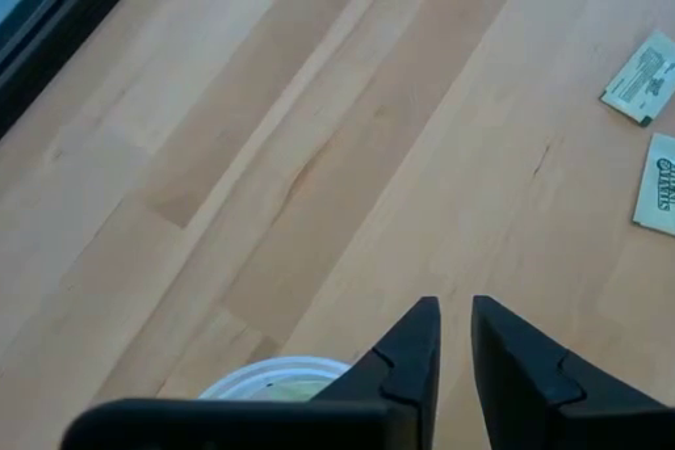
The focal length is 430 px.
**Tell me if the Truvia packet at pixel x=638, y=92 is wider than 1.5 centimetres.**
Yes

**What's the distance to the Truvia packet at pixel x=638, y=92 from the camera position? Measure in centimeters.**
27.0 centimetres

